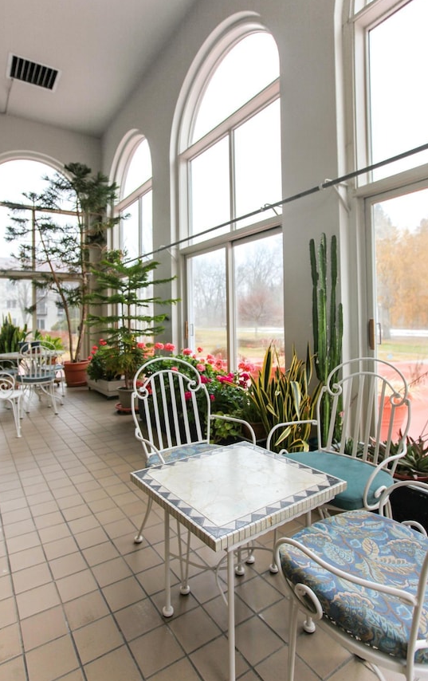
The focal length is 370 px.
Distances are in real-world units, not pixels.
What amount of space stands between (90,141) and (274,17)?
17.2 ft

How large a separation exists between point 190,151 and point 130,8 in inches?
64.1

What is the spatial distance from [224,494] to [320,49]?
9.85ft

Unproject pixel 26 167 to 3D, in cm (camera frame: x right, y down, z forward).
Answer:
(-345, -319, 656)

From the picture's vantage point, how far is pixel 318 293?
2.58 m

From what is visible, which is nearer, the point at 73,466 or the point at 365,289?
the point at 365,289

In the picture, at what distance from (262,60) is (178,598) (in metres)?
4.16

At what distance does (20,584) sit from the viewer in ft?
5.66

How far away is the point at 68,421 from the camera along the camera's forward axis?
4351mm

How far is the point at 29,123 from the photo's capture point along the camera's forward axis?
6.39 meters

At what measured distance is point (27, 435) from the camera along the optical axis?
3833mm

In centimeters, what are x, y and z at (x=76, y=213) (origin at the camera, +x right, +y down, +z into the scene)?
(-246, -228, 640)

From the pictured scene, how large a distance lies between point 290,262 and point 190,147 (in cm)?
252

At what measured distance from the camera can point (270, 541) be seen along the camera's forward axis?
80.6 inches

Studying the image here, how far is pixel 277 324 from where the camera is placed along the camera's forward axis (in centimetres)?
332

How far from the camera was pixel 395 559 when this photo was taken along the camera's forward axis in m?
1.11

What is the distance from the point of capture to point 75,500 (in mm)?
2484

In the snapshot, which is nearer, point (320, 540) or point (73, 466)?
point (320, 540)

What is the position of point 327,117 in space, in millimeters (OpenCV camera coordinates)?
(806, -1583, 2530)

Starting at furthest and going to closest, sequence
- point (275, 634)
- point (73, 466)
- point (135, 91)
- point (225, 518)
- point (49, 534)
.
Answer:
point (135, 91) > point (73, 466) > point (49, 534) > point (275, 634) > point (225, 518)

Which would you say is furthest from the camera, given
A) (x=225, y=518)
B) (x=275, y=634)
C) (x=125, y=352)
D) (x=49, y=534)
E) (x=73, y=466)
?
(x=125, y=352)

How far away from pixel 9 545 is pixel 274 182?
3.28 meters

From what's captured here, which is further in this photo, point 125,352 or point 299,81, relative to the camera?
point 125,352
